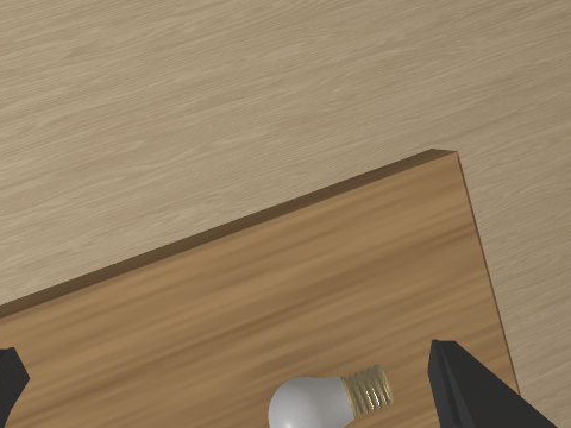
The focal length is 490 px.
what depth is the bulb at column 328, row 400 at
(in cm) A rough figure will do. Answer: 19
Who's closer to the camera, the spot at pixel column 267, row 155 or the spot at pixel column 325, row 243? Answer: spot at pixel column 325, row 243
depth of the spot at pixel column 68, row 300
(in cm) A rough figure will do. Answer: 19
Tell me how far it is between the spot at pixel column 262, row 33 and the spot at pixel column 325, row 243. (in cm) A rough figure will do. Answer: 91
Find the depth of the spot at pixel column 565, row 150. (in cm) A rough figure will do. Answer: 115
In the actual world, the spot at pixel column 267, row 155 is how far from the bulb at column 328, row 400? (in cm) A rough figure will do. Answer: 90
